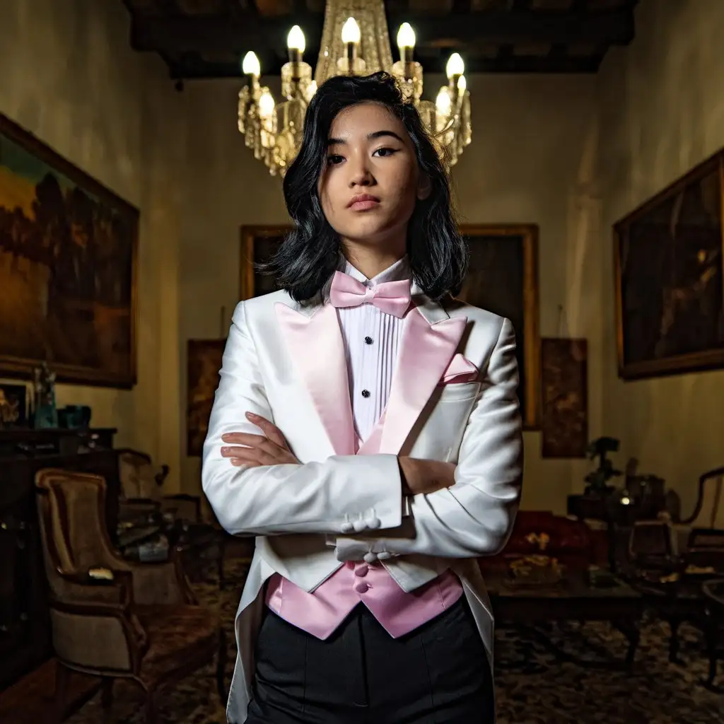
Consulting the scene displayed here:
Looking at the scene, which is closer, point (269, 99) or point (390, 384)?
point (390, 384)

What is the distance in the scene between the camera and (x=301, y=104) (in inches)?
176

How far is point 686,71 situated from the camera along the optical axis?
19.6ft

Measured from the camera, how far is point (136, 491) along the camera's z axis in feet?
21.7

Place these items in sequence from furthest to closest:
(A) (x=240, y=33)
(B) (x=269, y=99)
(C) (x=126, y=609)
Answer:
(A) (x=240, y=33) > (B) (x=269, y=99) > (C) (x=126, y=609)

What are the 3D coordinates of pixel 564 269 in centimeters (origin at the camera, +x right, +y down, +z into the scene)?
(215, -99, 810)

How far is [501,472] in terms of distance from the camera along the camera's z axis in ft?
4.21

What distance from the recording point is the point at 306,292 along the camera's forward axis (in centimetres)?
140

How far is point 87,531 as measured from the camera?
3.69 m

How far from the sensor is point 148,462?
271 inches

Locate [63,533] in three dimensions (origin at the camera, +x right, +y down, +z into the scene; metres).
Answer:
(-1.33, 0.76, 3.39)

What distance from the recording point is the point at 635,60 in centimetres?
714

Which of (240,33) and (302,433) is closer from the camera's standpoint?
(302,433)

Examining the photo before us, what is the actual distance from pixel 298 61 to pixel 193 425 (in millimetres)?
4670

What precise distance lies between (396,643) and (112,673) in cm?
217

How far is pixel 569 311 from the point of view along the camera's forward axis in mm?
8078

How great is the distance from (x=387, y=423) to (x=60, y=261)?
5.02 m

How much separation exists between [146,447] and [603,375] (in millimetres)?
4759

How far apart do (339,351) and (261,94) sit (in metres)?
3.72

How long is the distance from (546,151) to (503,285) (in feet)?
5.03

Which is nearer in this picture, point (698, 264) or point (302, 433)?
point (302, 433)

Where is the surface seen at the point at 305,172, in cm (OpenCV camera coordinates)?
(-10, -35, 140)

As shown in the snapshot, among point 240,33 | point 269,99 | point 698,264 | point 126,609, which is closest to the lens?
point 126,609
